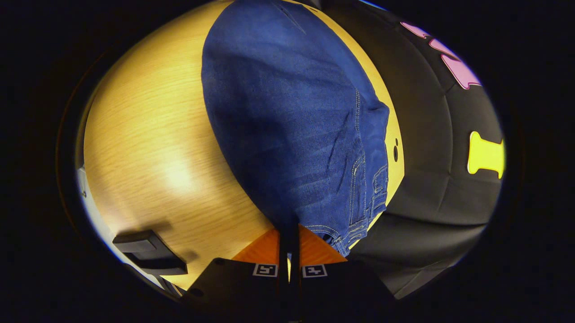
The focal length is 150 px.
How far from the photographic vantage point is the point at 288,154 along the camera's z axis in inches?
4.31

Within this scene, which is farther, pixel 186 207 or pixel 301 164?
pixel 301 164

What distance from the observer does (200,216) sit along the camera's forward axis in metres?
0.084

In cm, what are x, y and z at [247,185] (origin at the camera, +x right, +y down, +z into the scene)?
(-3.0, 1.7, 10.2)

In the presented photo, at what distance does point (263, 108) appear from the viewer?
0.098 m

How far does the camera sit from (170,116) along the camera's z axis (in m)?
0.069

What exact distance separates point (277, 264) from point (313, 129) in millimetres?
117

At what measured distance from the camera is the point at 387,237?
42.2 centimetres

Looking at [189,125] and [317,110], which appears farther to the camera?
[317,110]

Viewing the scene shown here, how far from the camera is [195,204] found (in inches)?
3.26

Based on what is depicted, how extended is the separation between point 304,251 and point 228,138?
0.336 ft

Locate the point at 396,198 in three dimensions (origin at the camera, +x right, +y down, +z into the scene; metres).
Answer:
(0.477, 0.170, 0.481)

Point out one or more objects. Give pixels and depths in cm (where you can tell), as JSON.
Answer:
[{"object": "jeans", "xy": [291, 125], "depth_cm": 10.9}, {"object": "black cloth wall", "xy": [440, 179]}]

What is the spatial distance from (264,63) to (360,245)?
68.6 centimetres

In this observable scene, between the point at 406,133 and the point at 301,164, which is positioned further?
the point at 406,133

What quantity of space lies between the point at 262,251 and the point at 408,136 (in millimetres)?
566

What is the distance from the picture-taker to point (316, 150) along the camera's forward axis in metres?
0.121

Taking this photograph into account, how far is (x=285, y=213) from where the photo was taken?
0.115 metres
